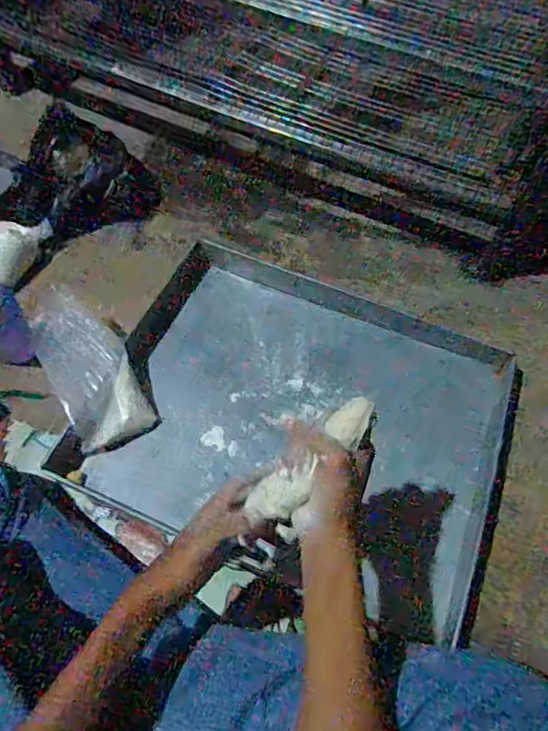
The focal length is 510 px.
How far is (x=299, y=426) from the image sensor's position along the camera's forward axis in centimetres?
71.0

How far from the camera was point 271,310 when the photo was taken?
2.602ft

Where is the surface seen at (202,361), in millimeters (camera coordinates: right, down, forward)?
(-105, -6, 746)

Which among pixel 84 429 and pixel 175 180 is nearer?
pixel 84 429

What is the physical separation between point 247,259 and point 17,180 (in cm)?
36.7

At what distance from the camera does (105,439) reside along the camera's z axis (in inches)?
25.83

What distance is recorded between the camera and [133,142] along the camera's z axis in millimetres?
799

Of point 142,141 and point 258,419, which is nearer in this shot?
point 258,419

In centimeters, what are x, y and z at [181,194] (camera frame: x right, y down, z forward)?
(-14.8, -27.4, 81.4)

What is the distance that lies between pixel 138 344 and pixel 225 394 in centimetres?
14.0

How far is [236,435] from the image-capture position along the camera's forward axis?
70.0 cm

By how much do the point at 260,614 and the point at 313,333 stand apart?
1.318ft

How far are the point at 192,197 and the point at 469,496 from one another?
596 mm

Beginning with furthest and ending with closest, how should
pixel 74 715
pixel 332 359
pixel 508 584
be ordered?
1. pixel 332 359
2. pixel 508 584
3. pixel 74 715

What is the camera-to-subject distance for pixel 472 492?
63.4cm

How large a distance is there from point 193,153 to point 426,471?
1.937 feet

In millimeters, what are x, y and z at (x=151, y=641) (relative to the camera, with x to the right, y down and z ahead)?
(-115, 259, 478)

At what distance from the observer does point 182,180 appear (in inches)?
31.87

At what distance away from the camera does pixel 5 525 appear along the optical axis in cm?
52.7

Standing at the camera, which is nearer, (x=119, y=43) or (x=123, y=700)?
(x=123, y=700)

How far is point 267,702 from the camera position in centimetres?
46.5

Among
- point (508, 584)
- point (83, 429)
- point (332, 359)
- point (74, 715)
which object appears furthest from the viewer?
point (332, 359)

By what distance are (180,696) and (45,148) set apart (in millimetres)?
749
